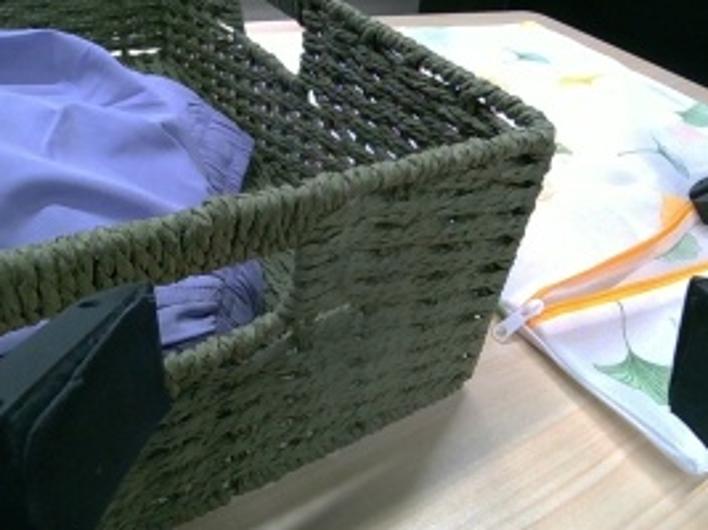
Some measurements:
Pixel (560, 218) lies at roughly 35 centimeters from the camera.
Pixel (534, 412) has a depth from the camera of 24 centimeters.
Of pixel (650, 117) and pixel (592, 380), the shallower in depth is pixel (592, 380).
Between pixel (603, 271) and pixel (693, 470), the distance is 12 centimeters.
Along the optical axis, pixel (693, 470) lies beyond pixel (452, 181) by 7 centimeters.
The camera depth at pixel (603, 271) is 31 centimeters.
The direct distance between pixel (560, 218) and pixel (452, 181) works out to 22 centimeters.
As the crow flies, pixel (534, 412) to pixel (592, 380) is 4 centimeters.
